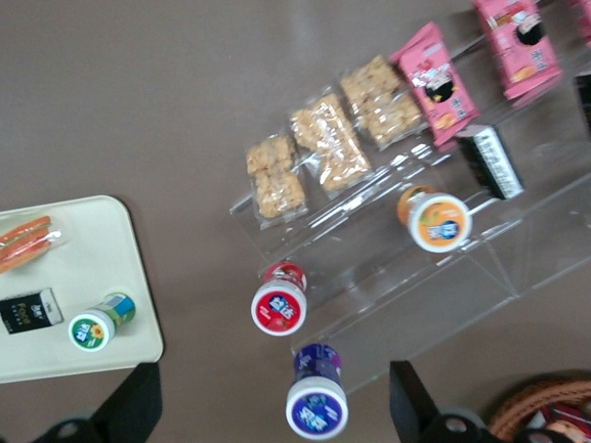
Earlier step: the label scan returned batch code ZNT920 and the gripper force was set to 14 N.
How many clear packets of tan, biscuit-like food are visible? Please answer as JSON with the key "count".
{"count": 3}
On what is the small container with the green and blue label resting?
On the cream tray
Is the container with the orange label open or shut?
Shut
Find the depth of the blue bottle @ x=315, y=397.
about 0.340 metres
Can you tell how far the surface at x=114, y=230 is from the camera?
about 0.567 metres
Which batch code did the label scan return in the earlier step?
The label scan returned batch code ZNT920.
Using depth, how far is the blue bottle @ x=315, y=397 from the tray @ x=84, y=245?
about 0.417 metres
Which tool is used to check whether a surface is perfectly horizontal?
A spirit level
